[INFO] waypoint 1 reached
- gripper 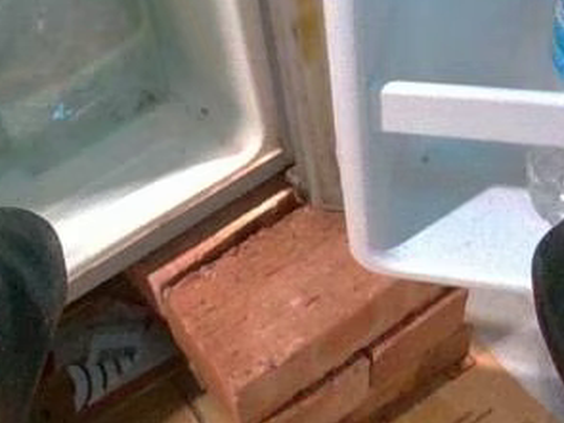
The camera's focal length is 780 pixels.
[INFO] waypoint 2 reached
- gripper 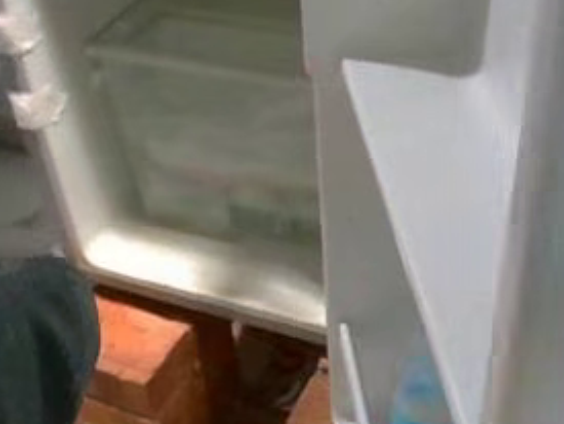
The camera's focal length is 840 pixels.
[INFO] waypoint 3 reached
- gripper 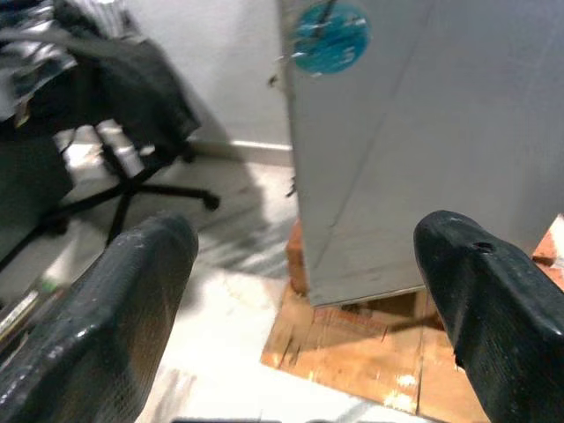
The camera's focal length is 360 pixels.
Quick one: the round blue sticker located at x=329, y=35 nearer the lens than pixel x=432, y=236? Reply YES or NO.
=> NO.
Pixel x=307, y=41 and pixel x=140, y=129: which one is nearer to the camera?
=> pixel x=307, y=41
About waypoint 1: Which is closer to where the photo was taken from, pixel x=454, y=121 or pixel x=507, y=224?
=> pixel x=454, y=121
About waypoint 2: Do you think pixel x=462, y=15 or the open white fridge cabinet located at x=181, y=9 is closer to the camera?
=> pixel x=462, y=15
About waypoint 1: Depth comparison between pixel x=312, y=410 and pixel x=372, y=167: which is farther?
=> pixel x=312, y=410
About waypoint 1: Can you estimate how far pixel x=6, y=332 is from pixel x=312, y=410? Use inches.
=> 18.8
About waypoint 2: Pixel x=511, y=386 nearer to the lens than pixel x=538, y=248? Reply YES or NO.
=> NO.
